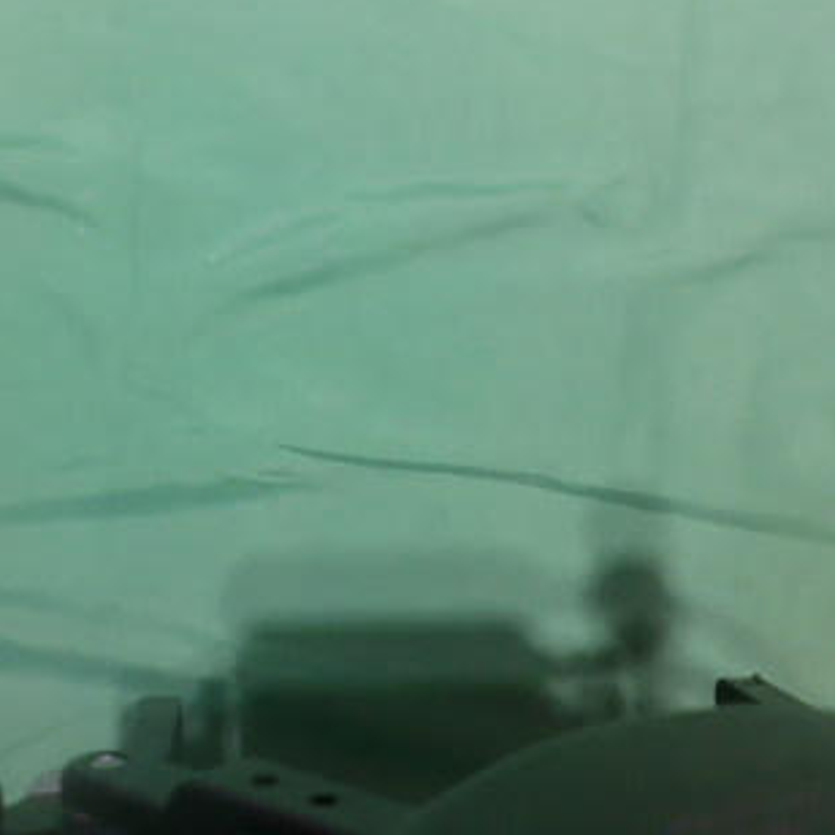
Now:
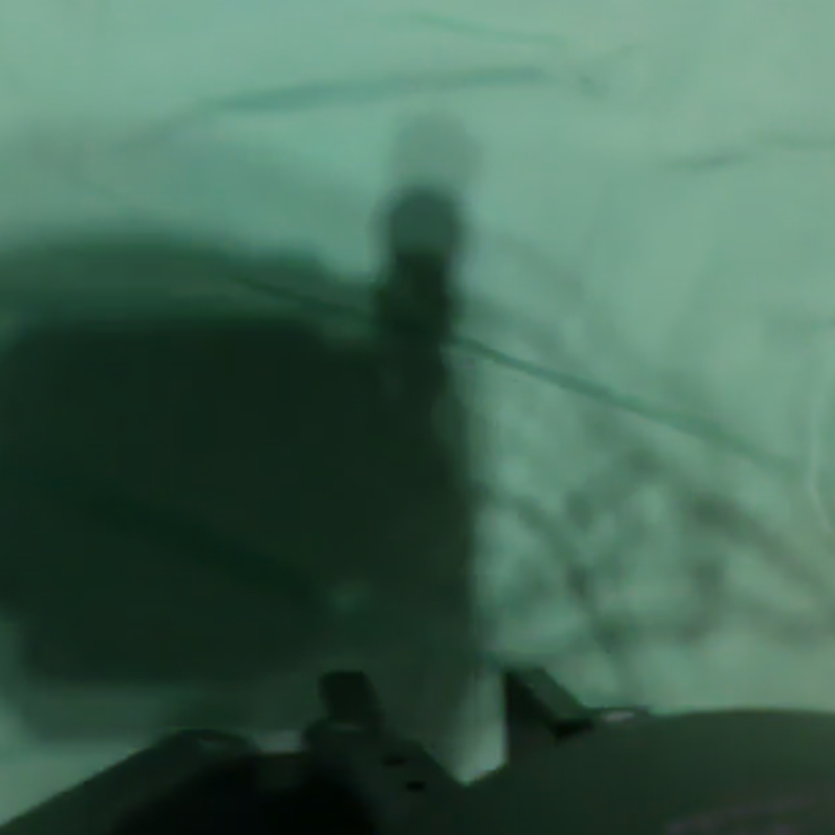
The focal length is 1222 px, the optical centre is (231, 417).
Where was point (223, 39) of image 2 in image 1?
[244, 240]
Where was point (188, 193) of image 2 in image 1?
[235, 380]
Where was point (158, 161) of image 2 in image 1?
[203, 356]
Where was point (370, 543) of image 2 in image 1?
[478, 697]
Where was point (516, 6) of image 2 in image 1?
[505, 163]
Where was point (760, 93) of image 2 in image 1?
[761, 195]
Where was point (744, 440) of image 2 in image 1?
out of view
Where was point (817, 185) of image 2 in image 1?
out of view
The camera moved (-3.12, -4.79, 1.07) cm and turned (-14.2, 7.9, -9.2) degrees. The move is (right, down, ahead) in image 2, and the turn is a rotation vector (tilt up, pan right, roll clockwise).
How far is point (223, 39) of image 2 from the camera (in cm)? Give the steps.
In image 1: (244, 240)
Lens distortion: small
Corrected for the turn = (244, 240) rotated by (14.2, -7.9, 9.2) degrees = (126, -99)
Parallax in y = -99 - 39 = -138 px
Pixels from centre = -99 - 417 = -516 px
Depth = (focal length * move down - pixels from centre * move ahead) / parallax = (1222 * (-4.79) - (-516) * 1.07) / (-138) = (-5853.38 - (-552.12)) / (-138) = -5301.26 / (-138) = 38.4 cm
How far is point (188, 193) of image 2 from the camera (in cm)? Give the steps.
In image 1: (235, 380)
Lens distortion: small
Corrected for the turn = (235, 380) rotated by (14.2, -7.9, 9.2) degrees = (94, 54)
Parallax in y = 54 - 193 = -139 px
Pixels from centre = 54 - 417 = -363 px
Depth = (focal length * move down - pixels from centre * move ahead) / parallax = (1222 * (-4.79) - (-363) * 1.07) / (-139) = (-5853.38 - (-388.41)) / (-139) = -5464.97 / (-139) = 39.3 cm
